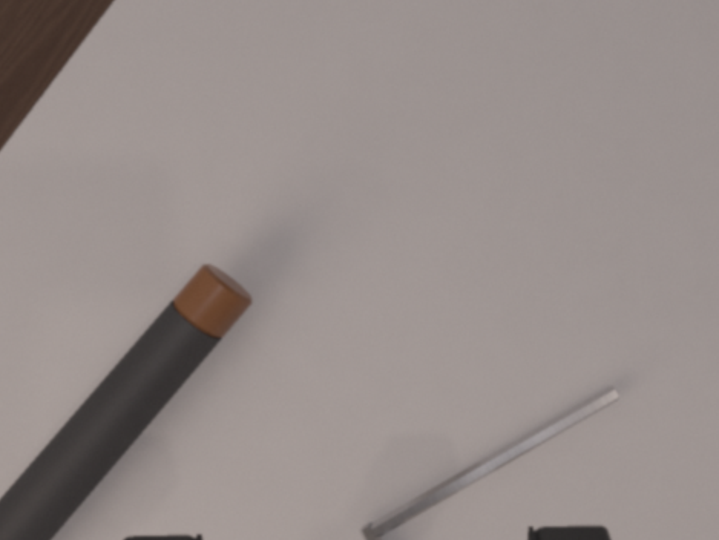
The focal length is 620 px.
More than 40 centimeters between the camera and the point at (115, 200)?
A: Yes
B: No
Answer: B
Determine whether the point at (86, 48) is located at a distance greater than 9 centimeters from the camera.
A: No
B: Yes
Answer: B
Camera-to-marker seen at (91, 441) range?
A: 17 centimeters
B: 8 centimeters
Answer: A
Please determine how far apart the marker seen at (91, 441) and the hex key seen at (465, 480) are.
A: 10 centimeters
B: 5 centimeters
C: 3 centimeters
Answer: A
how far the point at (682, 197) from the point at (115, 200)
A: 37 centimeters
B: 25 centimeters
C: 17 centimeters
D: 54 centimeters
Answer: C
